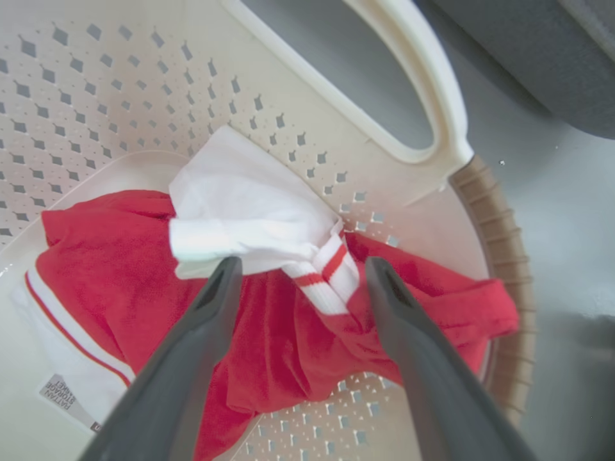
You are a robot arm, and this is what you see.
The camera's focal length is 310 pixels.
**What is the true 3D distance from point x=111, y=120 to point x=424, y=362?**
22.6 centimeters

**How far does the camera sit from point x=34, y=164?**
18.8 centimeters

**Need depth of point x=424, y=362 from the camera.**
6.7 centimeters

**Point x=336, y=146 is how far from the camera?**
14.1 centimeters

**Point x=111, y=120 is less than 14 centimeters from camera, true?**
no

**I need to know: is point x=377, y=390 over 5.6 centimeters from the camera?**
yes

